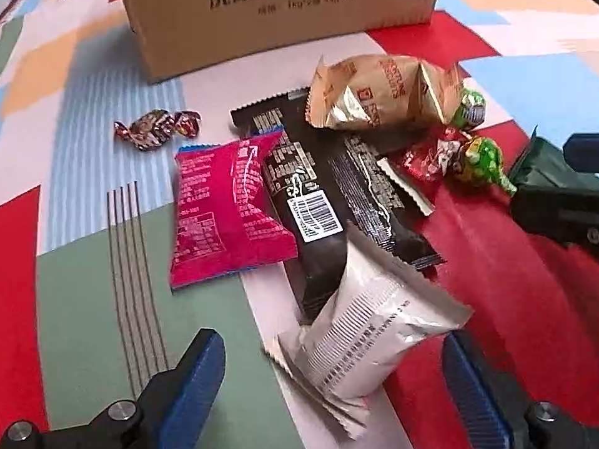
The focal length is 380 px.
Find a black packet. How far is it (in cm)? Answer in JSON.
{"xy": [330, 198], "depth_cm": 16.9}
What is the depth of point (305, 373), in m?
0.129
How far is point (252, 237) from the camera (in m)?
0.152
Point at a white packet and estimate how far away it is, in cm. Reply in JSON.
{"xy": [374, 330], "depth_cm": 11.6}
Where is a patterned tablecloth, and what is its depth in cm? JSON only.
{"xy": [24, 249], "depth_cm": 16.7}
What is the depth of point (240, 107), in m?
0.222
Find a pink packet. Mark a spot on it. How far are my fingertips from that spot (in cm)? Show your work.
Where the fingertips would meet: at (332, 336), depth ≈ 13.1 cm
Pink packet: at (228, 212), depth ≈ 14.8 cm
Ahead = object depth − fingertip depth = 14.8 − 13.1 = 1.7 cm
Right of the fingertips ≈ -4.1 cm
Down from the fingertips ≈ -4.4 cm
Straight-line distance = √(ahead² + right² + down²) = √(1.7² + (-4.1)² + (-4.4)²) = 6.2 cm
